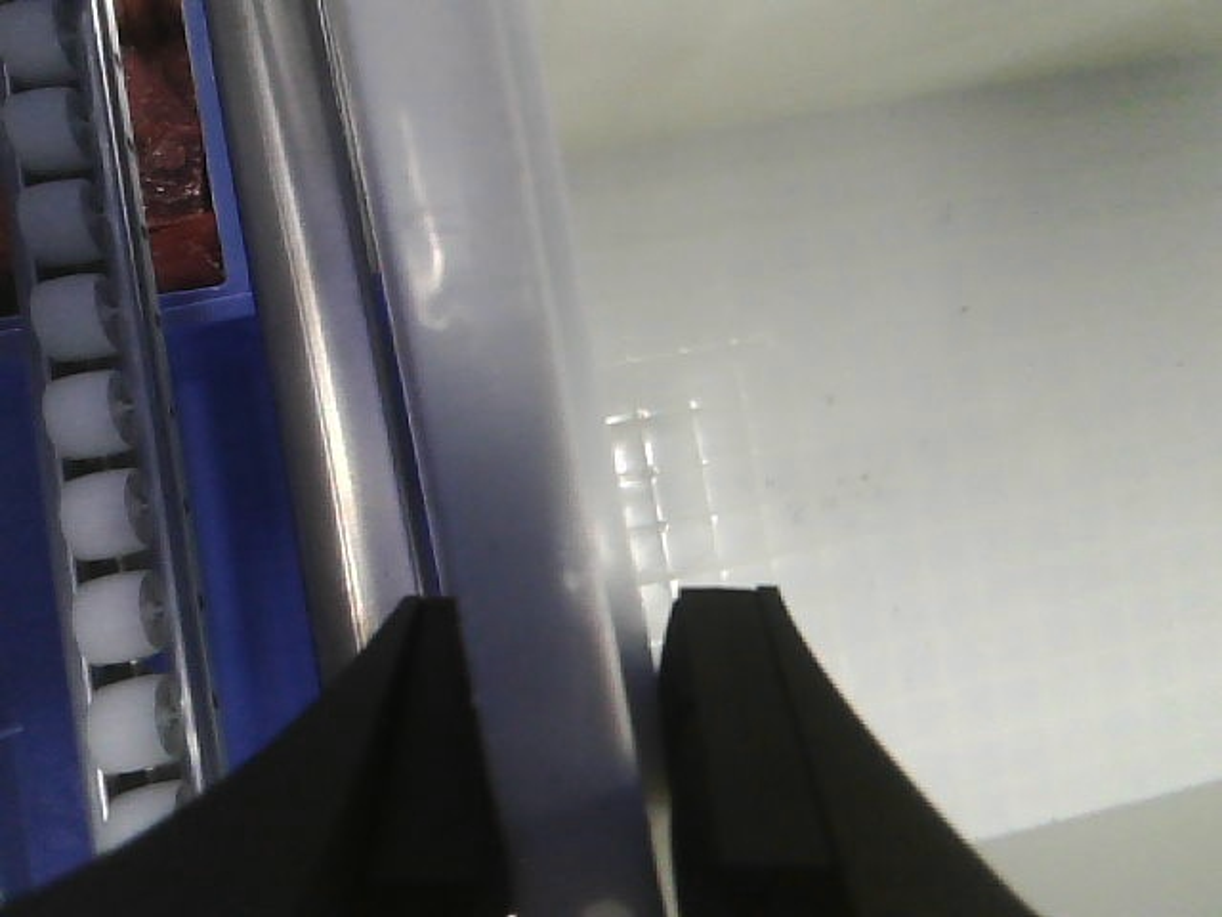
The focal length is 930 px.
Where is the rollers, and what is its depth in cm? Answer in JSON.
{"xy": [79, 411], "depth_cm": 31.4}
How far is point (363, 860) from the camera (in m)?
0.07
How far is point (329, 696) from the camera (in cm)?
9.0
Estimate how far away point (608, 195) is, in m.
0.32
